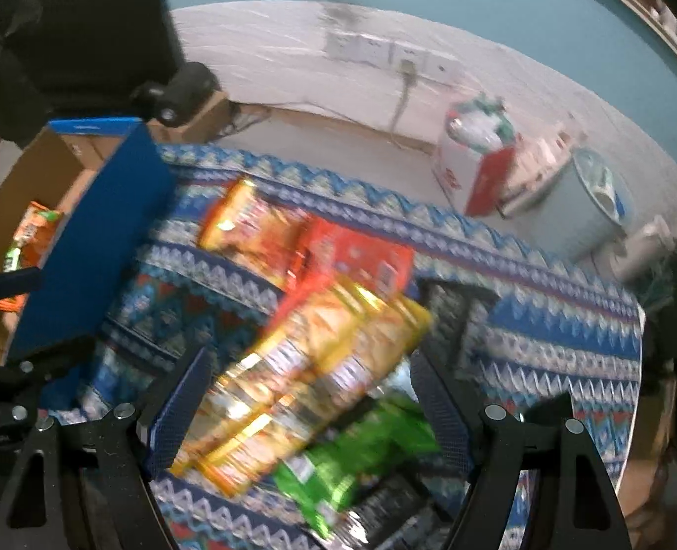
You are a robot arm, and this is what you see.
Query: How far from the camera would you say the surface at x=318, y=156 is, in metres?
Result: 0.84
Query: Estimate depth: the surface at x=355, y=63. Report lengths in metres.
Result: 0.67
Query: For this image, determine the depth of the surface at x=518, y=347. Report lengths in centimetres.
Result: 28
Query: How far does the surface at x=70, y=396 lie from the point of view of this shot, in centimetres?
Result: 21
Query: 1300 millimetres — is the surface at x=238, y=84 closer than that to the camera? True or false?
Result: true
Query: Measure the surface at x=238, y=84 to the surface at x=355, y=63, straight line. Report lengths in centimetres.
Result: 40
